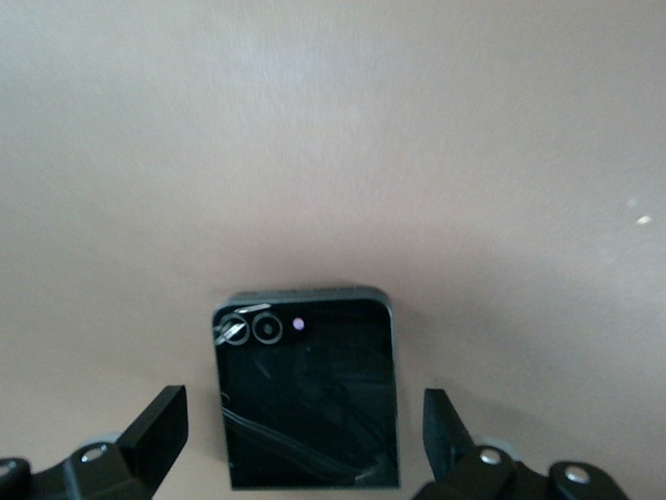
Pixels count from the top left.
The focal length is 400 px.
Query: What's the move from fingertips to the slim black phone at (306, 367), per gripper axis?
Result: 0.0 inches left, 0.6 inches up and 0.1 inches back
